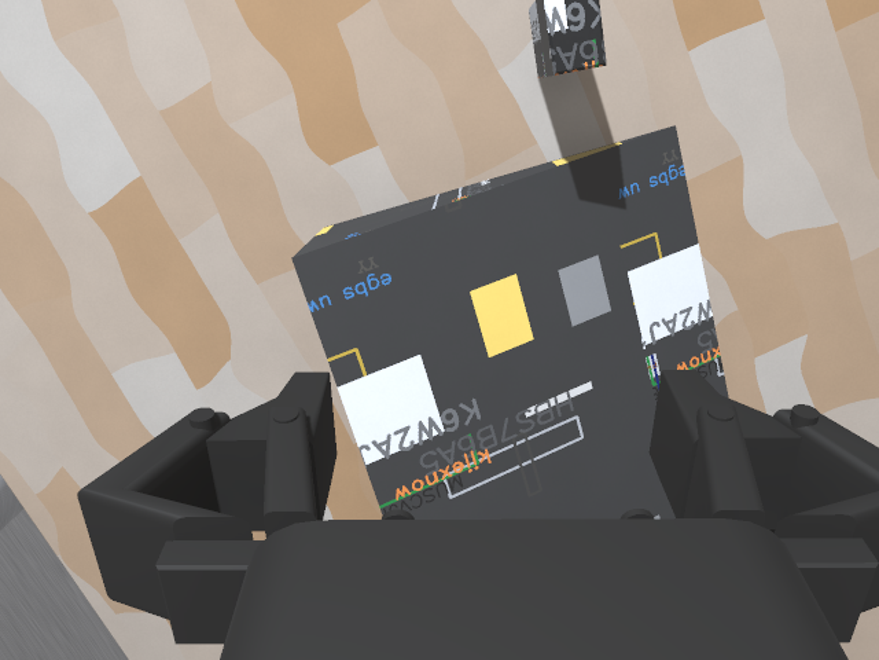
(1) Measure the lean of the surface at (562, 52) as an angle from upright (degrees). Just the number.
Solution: 90
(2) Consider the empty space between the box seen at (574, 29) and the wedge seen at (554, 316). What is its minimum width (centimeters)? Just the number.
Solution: 2.6
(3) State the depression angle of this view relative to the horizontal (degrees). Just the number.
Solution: 72
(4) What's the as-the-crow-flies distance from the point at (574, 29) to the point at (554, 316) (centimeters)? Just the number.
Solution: 9.3
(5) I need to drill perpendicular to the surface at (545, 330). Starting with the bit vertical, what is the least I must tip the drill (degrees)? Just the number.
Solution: 22
